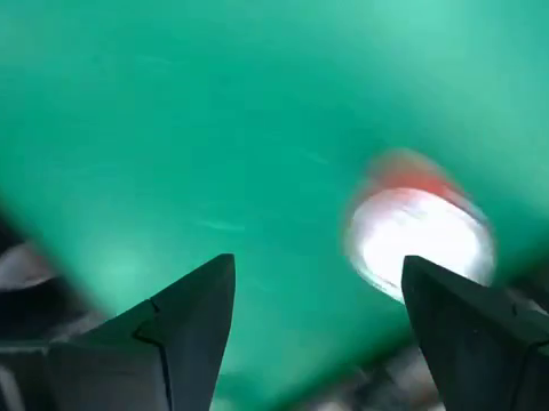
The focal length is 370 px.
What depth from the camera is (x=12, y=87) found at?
37.0 centimetres

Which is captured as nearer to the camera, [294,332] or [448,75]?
[448,75]

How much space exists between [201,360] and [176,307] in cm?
1.6

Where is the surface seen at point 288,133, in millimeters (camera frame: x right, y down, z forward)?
(11, -57, 293)

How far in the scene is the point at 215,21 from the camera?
0.953 feet

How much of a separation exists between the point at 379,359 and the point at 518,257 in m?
0.139

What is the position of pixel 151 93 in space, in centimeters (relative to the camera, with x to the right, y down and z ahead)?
(-10.6, -9.8, 32.3)

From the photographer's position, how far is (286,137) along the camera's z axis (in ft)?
0.966

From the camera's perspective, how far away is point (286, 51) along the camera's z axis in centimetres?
27.9

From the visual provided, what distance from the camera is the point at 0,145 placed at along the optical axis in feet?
1.288

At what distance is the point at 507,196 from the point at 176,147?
0.866 feet

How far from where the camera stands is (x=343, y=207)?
29.3 cm

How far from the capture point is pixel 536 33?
22.7cm

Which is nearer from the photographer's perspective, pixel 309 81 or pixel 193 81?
pixel 309 81

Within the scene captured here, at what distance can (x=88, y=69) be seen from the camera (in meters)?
0.337

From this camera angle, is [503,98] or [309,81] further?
[309,81]

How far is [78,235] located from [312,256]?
0.822ft

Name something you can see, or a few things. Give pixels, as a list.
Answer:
- upright red drink can (416, 223)
